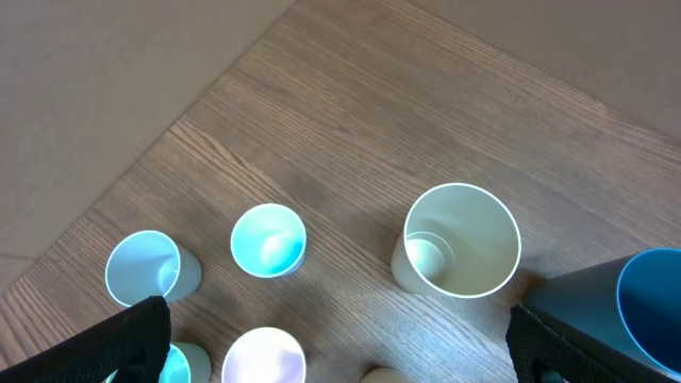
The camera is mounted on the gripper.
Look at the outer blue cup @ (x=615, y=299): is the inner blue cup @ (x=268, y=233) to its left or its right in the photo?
left
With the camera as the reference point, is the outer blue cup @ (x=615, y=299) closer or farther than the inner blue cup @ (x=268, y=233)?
closer
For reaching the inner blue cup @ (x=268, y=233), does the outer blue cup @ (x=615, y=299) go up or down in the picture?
up
